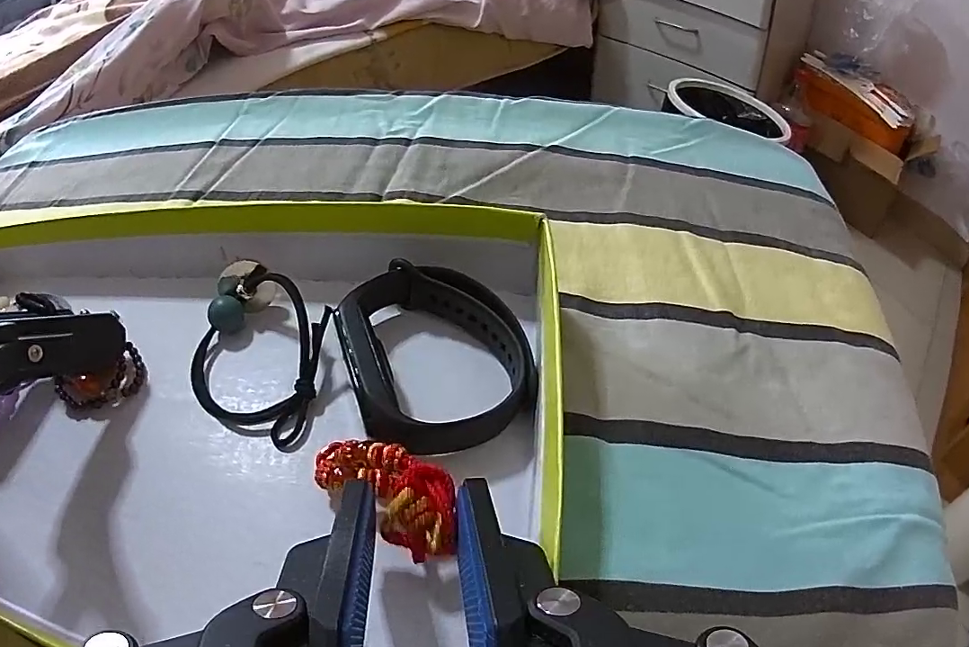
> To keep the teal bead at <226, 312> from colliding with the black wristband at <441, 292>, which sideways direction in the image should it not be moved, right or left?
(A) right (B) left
A
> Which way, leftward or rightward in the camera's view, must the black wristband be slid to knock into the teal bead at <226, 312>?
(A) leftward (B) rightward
A
